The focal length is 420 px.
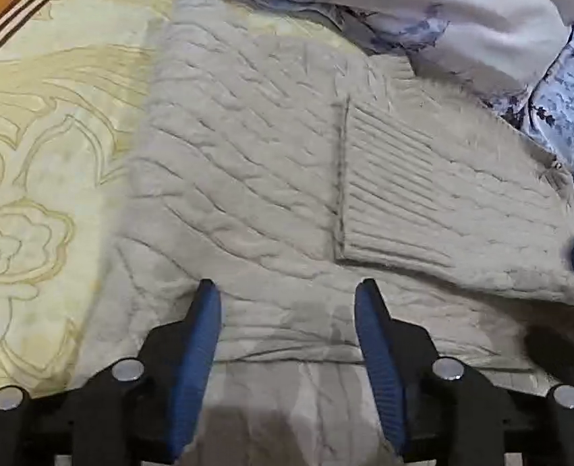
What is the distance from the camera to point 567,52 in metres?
0.280

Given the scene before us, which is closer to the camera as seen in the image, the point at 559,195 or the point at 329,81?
the point at 329,81

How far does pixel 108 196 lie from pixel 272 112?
78 mm

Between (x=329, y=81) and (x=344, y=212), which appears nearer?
(x=344, y=212)

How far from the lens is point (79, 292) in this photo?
0.115 metres

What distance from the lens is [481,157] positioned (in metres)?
0.259

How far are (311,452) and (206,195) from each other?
0.092m

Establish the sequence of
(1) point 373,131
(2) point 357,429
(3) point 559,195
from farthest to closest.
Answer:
1. (3) point 559,195
2. (1) point 373,131
3. (2) point 357,429

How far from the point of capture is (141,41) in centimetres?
17.5

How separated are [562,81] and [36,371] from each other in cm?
40.2

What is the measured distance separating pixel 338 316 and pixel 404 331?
53 mm

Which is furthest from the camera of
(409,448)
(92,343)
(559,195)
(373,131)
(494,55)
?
(559,195)

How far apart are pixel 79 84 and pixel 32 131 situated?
32mm

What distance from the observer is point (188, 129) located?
0.450 feet

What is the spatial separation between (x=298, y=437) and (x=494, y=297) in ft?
0.398

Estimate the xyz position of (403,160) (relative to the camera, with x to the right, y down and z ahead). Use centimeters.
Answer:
(5.7, -3.5, 19.7)

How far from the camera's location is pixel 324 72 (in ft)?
0.690

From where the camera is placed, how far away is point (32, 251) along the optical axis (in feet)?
0.371

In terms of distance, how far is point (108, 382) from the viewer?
0.232 feet

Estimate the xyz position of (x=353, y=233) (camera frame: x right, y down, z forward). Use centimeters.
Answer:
(2.5, 0.0, 15.9)

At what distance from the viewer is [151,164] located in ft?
0.420

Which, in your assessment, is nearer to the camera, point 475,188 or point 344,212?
point 344,212

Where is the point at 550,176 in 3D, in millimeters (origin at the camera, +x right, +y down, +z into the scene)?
(233, -45, 312)
